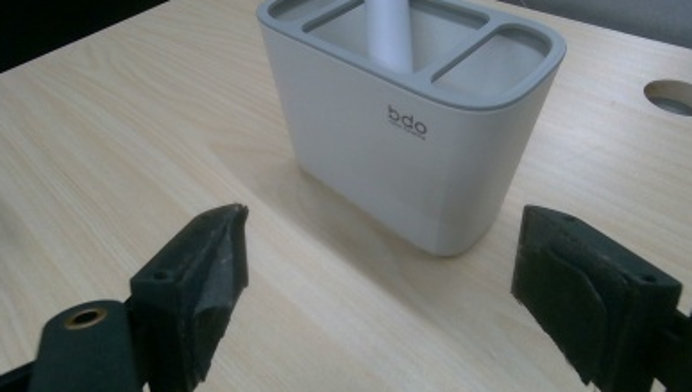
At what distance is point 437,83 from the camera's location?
0.603 feet

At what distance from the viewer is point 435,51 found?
214 millimetres

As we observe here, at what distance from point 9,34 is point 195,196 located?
0.508 metres

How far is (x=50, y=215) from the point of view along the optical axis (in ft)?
0.895

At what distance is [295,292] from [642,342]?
18.0cm

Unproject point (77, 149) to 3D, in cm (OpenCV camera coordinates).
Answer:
(-22.0, -3.8, 31.6)

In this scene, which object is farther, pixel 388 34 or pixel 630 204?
pixel 630 204

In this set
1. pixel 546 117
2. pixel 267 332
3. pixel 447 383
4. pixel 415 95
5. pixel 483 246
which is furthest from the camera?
pixel 546 117

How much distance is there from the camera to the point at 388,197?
0.216 meters

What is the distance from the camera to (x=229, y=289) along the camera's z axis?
3.42 inches

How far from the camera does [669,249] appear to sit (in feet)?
0.747

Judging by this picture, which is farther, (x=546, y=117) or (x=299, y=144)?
(x=546, y=117)

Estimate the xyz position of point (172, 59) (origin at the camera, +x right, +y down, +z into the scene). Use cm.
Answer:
(-17.7, -13.9, 39.5)

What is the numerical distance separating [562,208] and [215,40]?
14.50 inches

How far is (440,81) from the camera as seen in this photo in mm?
186

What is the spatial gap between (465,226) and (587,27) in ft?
1.039

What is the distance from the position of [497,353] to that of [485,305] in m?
0.026

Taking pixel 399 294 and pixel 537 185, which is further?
pixel 537 185

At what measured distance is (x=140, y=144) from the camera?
1.036ft

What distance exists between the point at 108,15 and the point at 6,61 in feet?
0.506

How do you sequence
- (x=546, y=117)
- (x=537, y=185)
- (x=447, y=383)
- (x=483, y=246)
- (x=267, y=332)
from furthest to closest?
(x=546, y=117) > (x=537, y=185) > (x=483, y=246) > (x=267, y=332) > (x=447, y=383)

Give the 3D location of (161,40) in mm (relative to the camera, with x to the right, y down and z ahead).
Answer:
(-202, -171, 425)

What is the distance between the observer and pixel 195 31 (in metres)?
0.432
